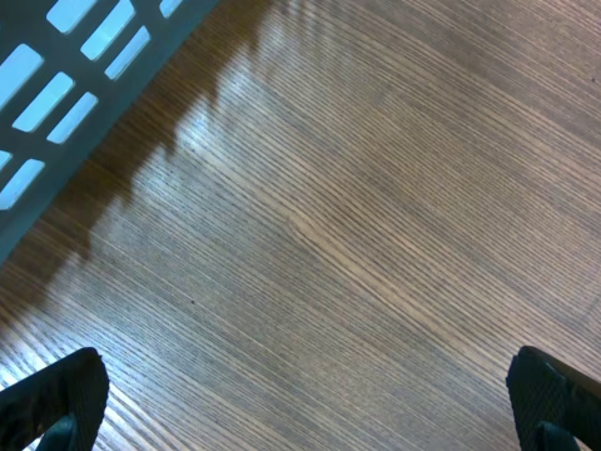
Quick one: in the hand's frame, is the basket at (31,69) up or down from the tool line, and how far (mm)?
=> 60 up
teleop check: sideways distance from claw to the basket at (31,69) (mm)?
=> 93 left
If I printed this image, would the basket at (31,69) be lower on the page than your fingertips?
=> no
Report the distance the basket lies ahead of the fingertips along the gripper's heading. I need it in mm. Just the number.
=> 73
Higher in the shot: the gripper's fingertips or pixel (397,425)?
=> the gripper's fingertips
